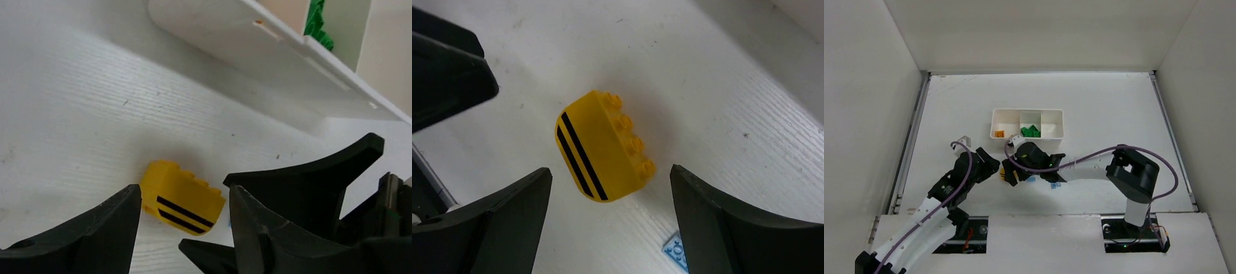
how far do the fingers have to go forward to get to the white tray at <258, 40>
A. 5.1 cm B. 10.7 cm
B
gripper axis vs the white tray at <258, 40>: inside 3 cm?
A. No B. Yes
A
